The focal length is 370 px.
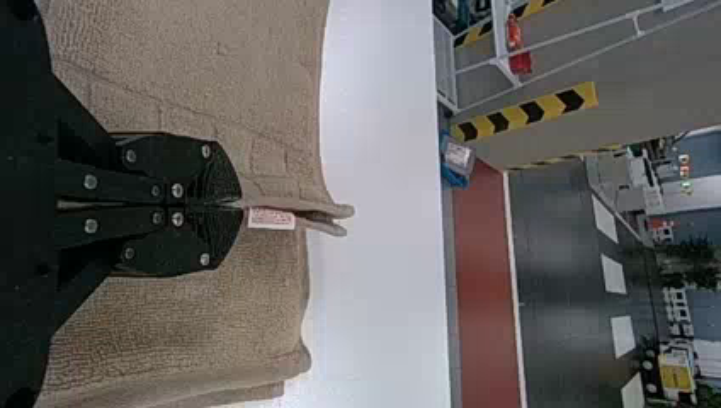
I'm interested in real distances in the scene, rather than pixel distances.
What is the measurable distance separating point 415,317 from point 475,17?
8.241 feet

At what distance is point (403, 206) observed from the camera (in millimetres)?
394

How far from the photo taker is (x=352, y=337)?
1.012 feet

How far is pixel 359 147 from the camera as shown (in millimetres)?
360

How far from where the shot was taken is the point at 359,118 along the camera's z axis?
367mm

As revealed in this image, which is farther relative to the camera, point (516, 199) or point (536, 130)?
point (516, 199)

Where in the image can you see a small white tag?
[272, 220]

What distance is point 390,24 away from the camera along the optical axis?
439 mm

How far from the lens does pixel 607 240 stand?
6401mm

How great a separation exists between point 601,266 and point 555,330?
288.4cm

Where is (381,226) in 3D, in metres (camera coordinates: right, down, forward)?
(0.015, 0.024, 0.361)

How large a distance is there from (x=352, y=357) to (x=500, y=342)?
2.476 metres

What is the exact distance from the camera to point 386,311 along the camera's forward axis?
0.345m

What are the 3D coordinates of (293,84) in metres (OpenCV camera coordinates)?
(-0.057, -0.093, 0.288)

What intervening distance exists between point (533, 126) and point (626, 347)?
5.910 m

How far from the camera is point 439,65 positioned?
2.187m

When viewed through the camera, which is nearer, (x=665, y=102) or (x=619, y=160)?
(x=665, y=102)

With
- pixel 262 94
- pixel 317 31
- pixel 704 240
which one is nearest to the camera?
pixel 262 94
